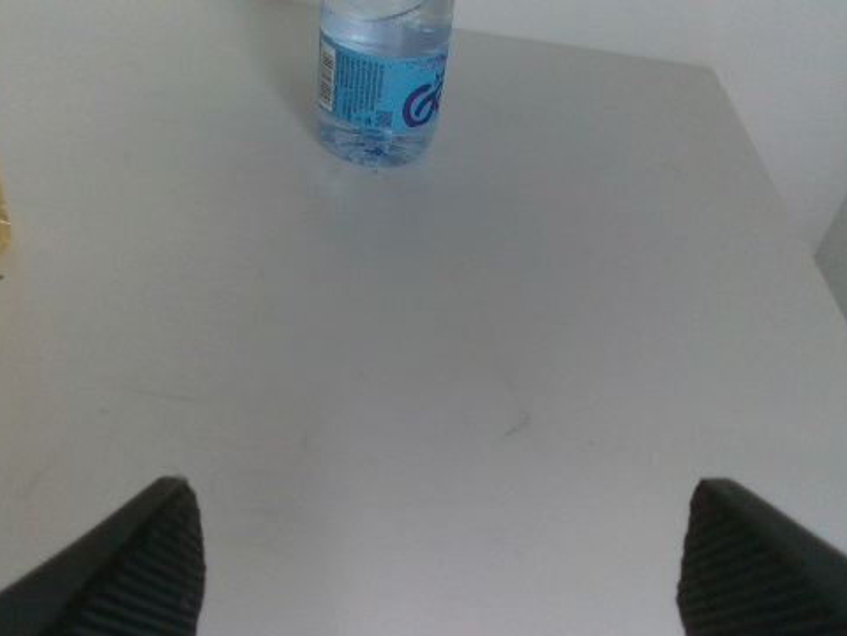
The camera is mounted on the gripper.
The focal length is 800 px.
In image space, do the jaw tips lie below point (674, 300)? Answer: Yes.
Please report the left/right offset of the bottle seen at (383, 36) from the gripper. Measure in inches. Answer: Left: 0.7 in.
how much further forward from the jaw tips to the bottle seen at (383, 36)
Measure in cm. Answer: 29.9 cm.
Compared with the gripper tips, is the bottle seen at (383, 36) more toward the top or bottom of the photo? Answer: Top.
